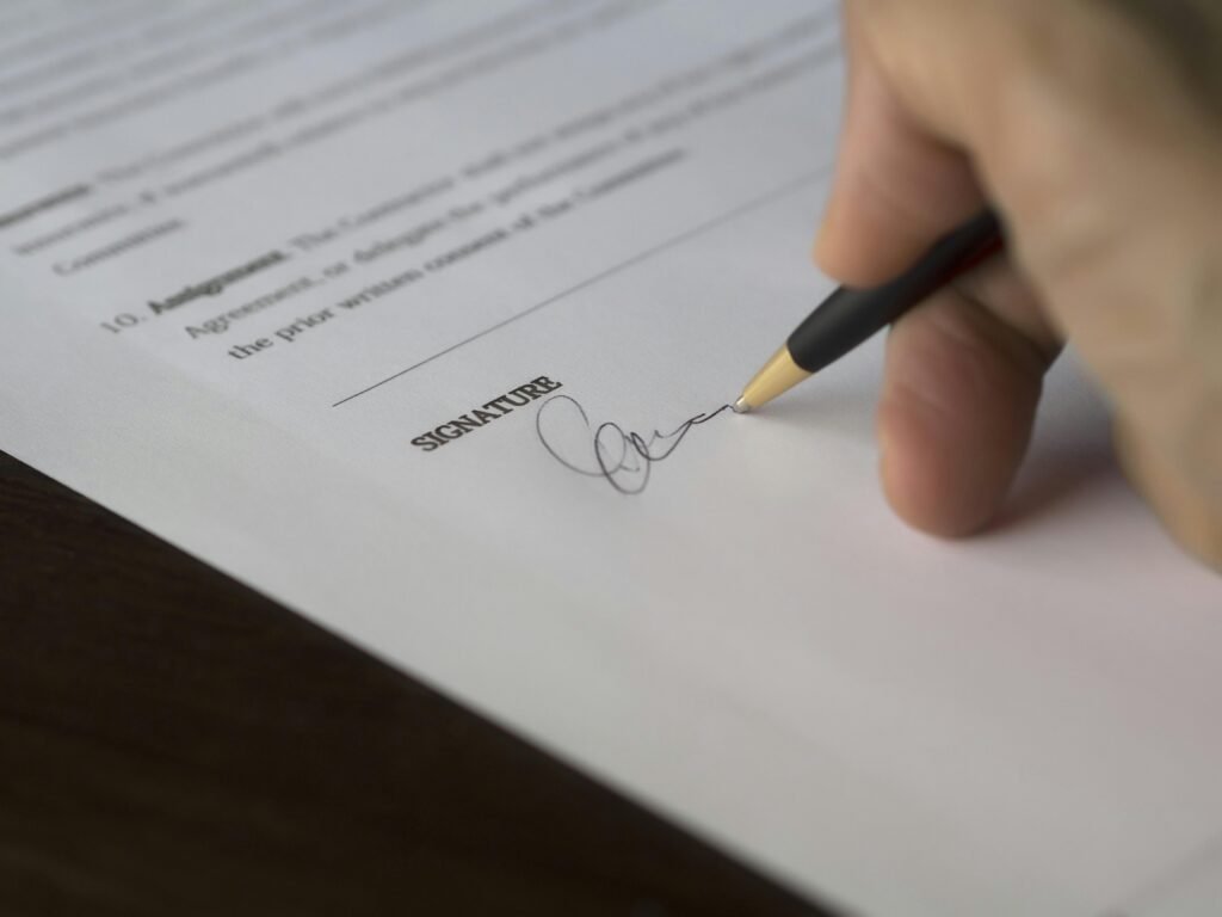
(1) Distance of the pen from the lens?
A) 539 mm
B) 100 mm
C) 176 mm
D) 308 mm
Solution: D) 308 mm
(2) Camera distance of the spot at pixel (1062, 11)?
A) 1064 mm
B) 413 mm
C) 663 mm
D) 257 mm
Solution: D) 257 mm
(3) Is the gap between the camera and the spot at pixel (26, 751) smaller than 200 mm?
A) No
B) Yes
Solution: A) No
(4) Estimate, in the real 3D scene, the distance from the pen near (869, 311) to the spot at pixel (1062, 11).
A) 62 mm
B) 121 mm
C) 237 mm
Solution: A) 62 mm
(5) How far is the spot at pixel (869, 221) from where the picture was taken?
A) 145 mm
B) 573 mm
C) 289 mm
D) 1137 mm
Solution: C) 289 mm
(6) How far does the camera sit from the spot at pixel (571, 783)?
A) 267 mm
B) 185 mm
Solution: A) 267 mm
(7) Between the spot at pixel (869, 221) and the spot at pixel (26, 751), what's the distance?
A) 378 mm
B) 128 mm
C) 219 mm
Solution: B) 128 mm
